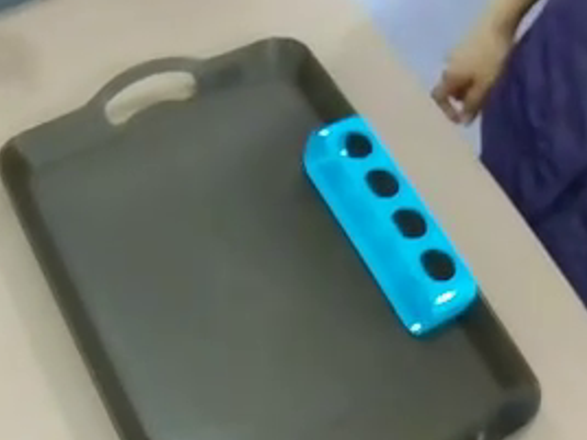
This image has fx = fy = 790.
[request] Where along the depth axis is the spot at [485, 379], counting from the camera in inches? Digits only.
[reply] 23.1
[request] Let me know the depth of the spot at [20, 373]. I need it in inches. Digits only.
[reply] 21.6
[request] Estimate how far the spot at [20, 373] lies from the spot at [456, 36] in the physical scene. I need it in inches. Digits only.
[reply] 66.1
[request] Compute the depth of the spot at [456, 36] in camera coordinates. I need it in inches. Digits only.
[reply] 78.5
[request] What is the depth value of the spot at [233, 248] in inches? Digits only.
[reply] 24.2
